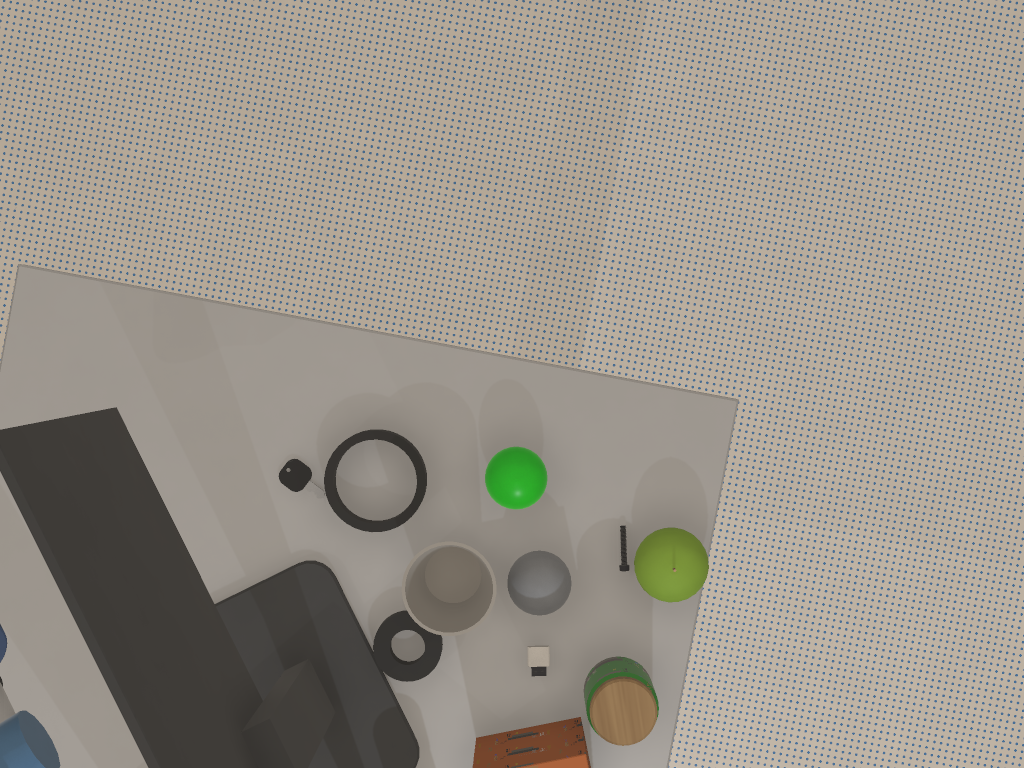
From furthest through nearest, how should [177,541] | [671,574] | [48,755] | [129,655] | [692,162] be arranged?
[692,162] → [671,574] → [177,541] → [48,755] → [129,655]

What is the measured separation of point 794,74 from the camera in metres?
2.595

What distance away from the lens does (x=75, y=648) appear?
1779mm

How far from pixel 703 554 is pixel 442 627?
9.54 inches

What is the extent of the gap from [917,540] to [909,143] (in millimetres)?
535

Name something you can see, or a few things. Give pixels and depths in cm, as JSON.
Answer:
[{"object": "plug", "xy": [538, 659], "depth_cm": 176.8}]

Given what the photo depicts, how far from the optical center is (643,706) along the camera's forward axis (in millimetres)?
1670

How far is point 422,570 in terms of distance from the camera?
69.05 inches

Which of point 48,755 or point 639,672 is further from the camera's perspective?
point 639,672

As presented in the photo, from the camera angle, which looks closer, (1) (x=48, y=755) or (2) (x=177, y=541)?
(1) (x=48, y=755)

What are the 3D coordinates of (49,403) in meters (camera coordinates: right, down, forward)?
(-0.424, 0.018, 1.772)

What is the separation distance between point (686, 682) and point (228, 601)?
100.9 centimetres

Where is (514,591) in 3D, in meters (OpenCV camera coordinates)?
(0.002, 0.186, 1.727)

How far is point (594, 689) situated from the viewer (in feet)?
5.538

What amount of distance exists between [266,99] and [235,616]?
3.374 feet

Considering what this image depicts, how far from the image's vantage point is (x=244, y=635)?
5.797ft

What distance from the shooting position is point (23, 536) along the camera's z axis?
1.776 m

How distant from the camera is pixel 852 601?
2.615 meters
